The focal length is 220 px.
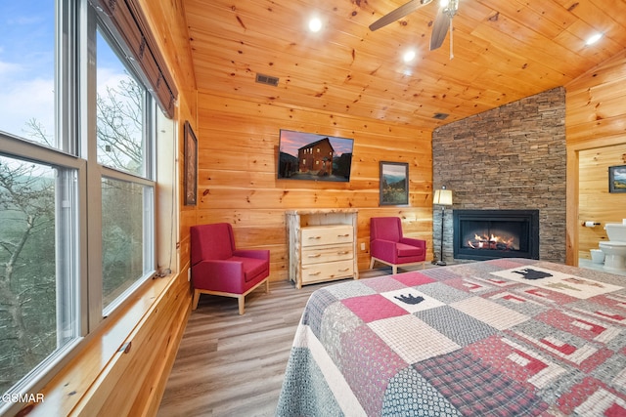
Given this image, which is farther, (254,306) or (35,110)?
(254,306)

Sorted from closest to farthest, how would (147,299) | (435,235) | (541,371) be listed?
(541,371) → (147,299) → (435,235)

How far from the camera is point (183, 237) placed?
211cm

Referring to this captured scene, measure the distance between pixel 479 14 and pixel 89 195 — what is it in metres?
3.57

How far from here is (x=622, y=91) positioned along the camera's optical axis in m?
2.87

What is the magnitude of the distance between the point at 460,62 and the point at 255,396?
4063 mm

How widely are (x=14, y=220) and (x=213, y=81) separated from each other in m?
2.76

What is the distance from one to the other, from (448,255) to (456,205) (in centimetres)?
96

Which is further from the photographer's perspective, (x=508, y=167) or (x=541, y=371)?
(x=508, y=167)

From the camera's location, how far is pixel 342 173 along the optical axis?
368cm

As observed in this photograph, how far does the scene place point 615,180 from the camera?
13.8 feet

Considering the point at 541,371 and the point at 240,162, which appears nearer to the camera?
the point at 541,371

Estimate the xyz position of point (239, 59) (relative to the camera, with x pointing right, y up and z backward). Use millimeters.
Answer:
(-852, 1727, -2527)

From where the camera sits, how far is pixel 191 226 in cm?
251

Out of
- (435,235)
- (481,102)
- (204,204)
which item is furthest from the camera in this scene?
(435,235)

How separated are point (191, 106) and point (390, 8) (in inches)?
92.9

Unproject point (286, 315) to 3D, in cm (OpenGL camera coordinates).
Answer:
(-28, -112, -228)

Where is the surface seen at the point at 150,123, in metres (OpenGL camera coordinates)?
(-1.31, 0.69, -1.77)

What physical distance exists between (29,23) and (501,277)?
238cm

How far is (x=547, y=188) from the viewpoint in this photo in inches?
132

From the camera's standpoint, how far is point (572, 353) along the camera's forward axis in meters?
0.65

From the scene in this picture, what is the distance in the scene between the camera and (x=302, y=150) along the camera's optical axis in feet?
11.2

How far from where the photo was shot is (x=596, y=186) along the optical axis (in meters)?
4.43
